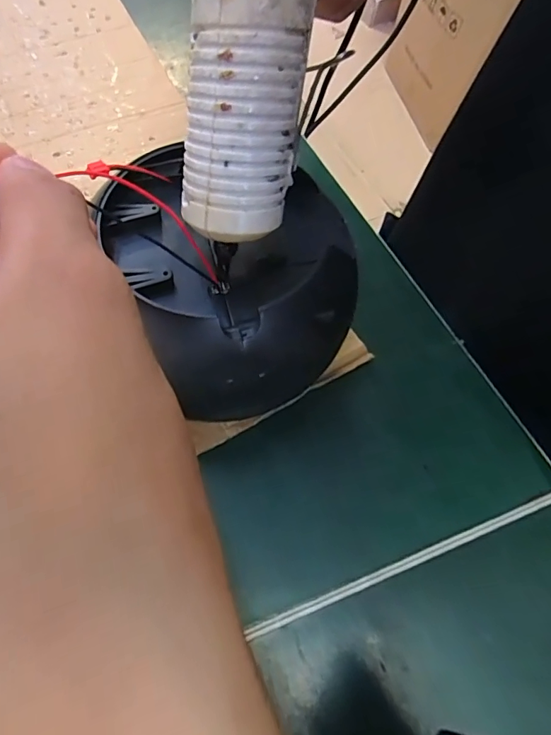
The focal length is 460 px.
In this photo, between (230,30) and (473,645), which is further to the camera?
(473,645)

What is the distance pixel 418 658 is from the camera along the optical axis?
232mm

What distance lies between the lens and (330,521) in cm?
24.7

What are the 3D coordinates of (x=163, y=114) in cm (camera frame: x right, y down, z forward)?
(-9.0, -20.5, 32.3)

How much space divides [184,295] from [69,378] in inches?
5.02

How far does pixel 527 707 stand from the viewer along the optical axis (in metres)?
0.23

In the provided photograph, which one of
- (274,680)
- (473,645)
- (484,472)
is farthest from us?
(484,472)

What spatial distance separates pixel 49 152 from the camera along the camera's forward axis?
29.2cm

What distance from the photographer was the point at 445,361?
0.932 ft

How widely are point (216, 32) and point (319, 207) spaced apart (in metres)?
0.10

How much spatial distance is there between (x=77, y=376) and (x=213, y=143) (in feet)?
0.35

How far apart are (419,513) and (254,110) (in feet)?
0.65

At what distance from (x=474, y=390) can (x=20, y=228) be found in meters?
0.26

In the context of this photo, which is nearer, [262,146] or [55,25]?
[262,146]

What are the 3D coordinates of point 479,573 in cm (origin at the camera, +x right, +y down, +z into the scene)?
(8.2, 8.1, 24.5)

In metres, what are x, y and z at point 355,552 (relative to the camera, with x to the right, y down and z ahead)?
(0.030, 0.076, 0.241)

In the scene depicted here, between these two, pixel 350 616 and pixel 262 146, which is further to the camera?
pixel 350 616

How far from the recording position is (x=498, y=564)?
24.7 cm

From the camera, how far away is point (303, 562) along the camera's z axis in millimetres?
236

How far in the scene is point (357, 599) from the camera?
0.766 ft

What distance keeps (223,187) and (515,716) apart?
231 mm

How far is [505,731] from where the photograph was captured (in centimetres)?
23.0

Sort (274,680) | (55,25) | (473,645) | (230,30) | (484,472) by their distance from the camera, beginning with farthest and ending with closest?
1. (55,25)
2. (484,472)
3. (473,645)
4. (274,680)
5. (230,30)
